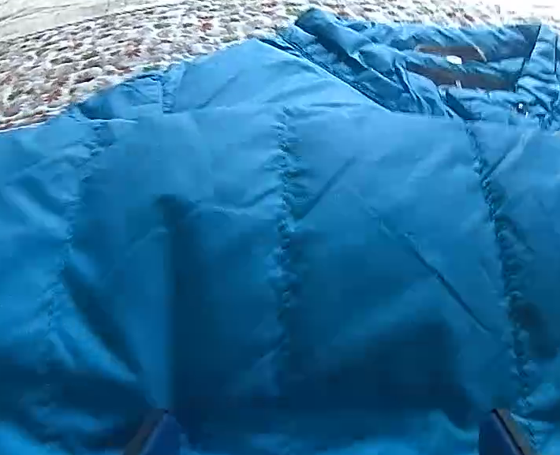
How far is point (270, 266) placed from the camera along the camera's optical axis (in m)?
0.13

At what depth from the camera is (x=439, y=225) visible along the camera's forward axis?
13.4cm

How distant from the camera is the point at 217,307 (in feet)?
0.40

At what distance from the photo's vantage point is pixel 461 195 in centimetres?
14.1

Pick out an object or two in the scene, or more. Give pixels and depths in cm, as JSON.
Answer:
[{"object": "blue puffer jacket", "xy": [327, 267], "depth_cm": 12.6}]

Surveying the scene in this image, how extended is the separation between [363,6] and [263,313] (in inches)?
12.63

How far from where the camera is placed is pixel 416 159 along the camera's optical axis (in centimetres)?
14.9

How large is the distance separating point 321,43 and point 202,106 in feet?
0.29

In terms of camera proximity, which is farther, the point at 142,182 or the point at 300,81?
the point at 300,81

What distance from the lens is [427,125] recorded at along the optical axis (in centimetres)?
16.0

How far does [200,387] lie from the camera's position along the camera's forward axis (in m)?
0.11

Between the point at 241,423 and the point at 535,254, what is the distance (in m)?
0.10

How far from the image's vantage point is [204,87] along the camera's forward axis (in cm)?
23.0

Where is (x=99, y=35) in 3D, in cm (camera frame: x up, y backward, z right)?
(15.9, -35.7, -14.8)

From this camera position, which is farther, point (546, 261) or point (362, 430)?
point (546, 261)

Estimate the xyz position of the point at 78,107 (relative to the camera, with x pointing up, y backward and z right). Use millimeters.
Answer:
(64, -232, -105)

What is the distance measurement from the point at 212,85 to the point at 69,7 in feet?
1.03

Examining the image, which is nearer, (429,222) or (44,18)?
(429,222)
